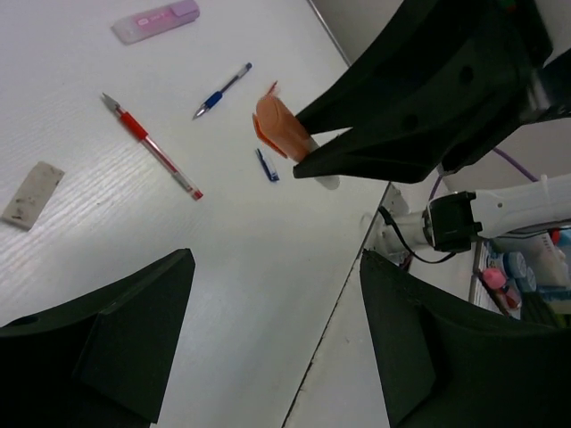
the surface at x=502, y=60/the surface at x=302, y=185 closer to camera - The surface at x=502, y=60
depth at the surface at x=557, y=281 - 93.4cm
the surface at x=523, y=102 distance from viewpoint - 13.3cm
